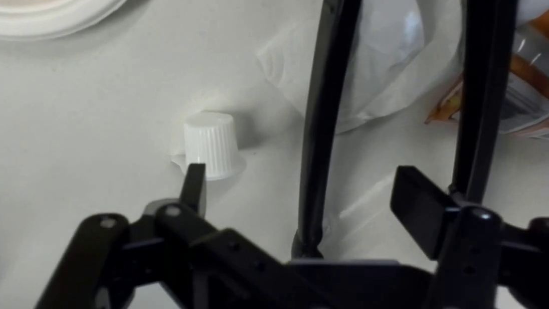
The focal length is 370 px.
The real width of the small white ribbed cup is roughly 2.8cm.
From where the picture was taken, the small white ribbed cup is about 18.9cm away.
